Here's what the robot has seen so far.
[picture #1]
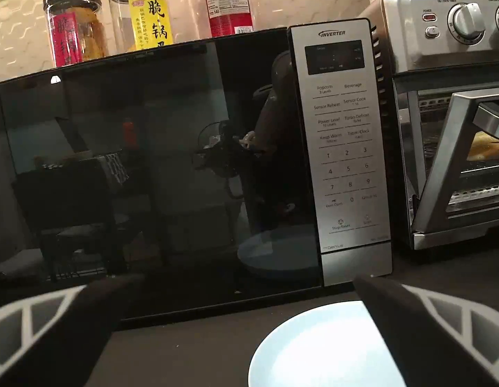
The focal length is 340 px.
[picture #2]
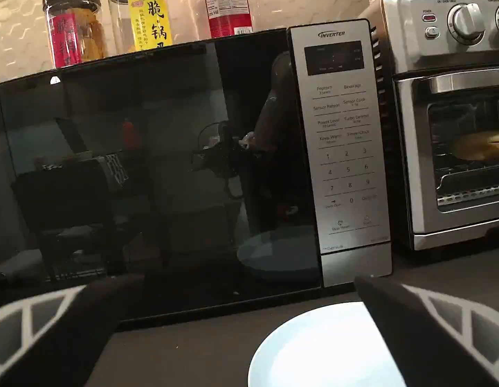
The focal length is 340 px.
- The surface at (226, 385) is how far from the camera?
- ~27.8 cm
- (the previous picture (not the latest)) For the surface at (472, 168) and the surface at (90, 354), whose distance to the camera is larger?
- the surface at (472, 168)
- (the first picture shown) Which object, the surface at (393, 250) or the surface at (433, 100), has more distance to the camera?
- the surface at (393, 250)
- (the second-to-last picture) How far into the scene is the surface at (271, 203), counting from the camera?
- ~36.7 cm
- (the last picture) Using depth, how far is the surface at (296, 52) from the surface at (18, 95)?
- ~29.7 cm
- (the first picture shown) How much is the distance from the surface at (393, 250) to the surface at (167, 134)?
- ~35.4 cm
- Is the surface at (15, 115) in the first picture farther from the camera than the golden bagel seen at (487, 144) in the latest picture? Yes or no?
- no
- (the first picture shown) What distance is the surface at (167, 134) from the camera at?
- ~34.7 cm
